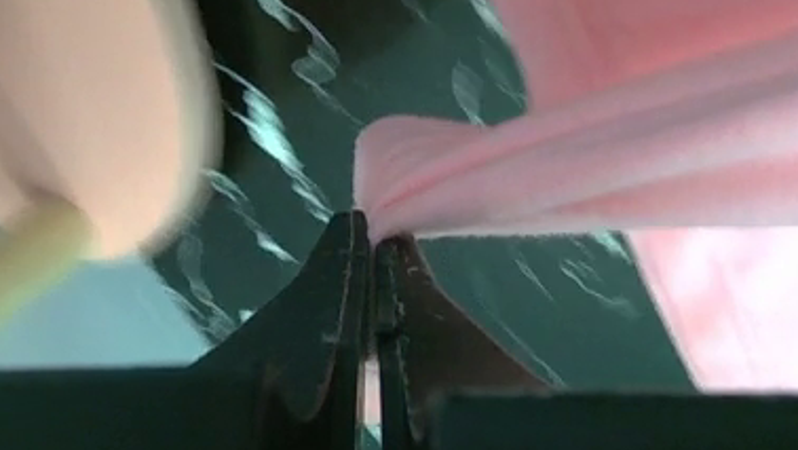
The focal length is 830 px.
Compute the distance from the fingertips to the pink cloth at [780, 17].
Roughly 121 mm.

